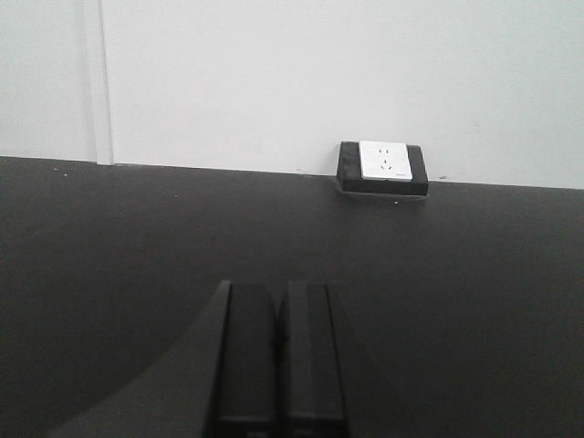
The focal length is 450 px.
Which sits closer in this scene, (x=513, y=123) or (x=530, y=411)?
(x=530, y=411)

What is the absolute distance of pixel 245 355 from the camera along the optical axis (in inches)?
3.57

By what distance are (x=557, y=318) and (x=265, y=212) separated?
0.371 m

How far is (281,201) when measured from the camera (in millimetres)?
695

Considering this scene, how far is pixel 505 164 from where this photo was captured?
0.836 m

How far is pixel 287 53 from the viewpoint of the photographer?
76.4cm

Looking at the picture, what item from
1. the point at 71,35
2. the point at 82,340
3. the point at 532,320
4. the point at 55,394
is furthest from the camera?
the point at 71,35

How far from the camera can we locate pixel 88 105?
2.563 feet

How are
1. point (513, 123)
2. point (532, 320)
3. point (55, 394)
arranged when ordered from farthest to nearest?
point (513, 123) > point (532, 320) > point (55, 394)

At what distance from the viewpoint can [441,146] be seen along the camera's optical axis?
82.4 cm

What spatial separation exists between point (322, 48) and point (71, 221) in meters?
0.475

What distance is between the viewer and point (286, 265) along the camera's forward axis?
1.646 feet

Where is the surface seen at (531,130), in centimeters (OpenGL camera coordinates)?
(44.8, 12.4, -81.4)

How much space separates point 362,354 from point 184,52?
0.744 metres

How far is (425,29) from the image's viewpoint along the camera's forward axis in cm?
75.5

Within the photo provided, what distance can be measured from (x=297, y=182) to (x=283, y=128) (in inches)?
3.97

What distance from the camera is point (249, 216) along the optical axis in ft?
2.054

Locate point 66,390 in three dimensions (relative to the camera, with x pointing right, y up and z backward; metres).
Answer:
(-0.147, -0.131, -0.314)

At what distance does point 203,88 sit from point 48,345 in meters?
0.524

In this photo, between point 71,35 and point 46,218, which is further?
point 71,35

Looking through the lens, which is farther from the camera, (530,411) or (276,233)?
(276,233)

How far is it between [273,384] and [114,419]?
0.096 ft

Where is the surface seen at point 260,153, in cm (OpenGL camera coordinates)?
(-3.7, 8.3, -82.0)
